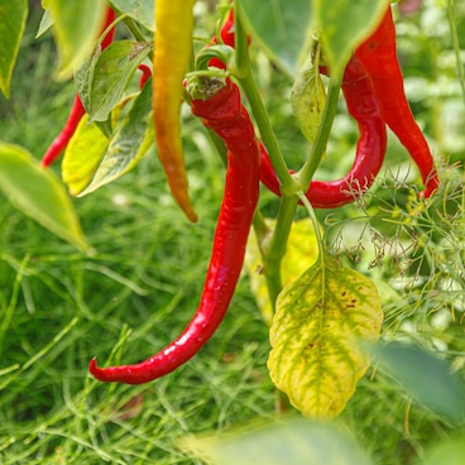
Could you estimate how far the yellow leaf at (324, 336) is from the camera? (in mm) Roughly is fine. Reply in plain English.
Roughly 691 millimeters from the viewpoint.
How far off is the yellow leaf at (324, 336) from pixel (321, 359)? (in mm) Roughly is fine. Reply in plain English.
Somewhere around 10 millimeters.
Estimate, in the real 3D scene, the distance from pixel (19, 171) to pixel (236, 231). (in mm) Roughly is fine. Reply in plain English.
Approximately 221 millimeters.
